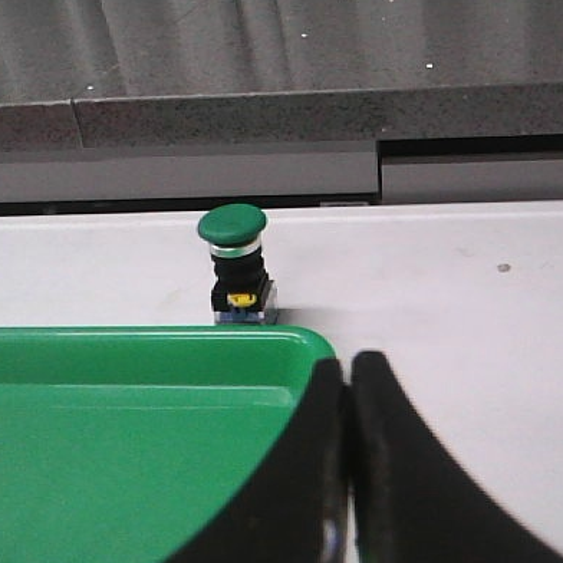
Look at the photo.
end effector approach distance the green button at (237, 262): 25.4 cm.
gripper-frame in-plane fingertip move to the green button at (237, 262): 6.2 cm to the left, then 8.8 cm down.
